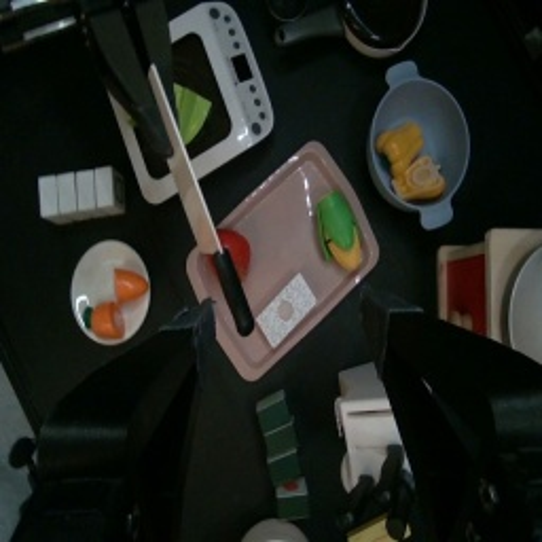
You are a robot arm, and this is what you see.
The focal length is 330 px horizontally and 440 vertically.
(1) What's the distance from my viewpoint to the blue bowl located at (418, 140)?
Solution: 41.8 cm
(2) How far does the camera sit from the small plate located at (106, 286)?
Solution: 43.0 cm
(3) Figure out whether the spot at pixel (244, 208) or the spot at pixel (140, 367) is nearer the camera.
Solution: The spot at pixel (140, 367)
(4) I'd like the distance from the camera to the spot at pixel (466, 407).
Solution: 7.9 cm
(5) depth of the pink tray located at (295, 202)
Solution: 43.8 cm
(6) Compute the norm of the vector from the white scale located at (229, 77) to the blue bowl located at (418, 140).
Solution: 24.5 cm
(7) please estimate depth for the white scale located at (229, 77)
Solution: 41.5 cm
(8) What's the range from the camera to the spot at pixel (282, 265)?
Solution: 43.1 cm
